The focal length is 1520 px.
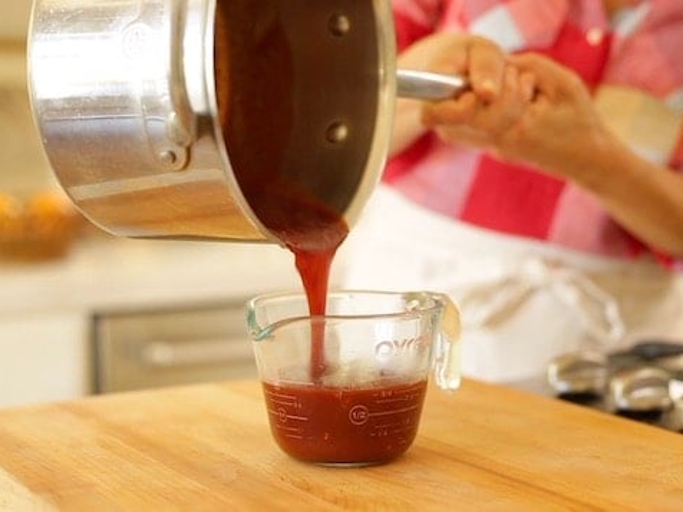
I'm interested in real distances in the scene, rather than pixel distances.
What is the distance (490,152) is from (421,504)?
1.91 ft

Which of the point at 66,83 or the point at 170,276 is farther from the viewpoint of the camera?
the point at 170,276

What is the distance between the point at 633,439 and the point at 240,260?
1.18 metres

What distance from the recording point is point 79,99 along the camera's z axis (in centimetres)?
88

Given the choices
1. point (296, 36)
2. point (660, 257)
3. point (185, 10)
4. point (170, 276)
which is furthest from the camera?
point (170, 276)

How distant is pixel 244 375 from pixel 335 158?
1.05 m

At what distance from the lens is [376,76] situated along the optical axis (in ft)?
3.31

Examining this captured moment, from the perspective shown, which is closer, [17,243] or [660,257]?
[660,257]

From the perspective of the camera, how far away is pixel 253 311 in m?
1.00

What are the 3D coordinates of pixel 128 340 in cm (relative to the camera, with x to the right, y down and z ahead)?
(-27, 11, 193)

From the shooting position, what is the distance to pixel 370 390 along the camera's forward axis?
939mm

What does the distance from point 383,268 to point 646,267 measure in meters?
0.27

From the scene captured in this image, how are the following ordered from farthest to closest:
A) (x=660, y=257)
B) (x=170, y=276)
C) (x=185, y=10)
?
(x=170, y=276), (x=660, y=257), (x=185, y=10)

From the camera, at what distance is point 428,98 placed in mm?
1051

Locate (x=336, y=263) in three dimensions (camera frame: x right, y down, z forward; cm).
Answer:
(-1, 1, 228)

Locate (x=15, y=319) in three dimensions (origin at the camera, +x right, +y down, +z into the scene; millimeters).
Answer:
(-403, 78, 1880)

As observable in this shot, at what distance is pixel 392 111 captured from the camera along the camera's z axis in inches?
39.7

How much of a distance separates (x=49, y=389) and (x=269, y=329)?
0.99 m

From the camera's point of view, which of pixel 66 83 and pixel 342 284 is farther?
pixel 342 284

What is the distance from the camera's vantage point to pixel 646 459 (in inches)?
37.7

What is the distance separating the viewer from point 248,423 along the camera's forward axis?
3.48 ft

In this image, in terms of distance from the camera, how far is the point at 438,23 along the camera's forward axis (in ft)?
4.94

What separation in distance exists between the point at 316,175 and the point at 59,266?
112cm
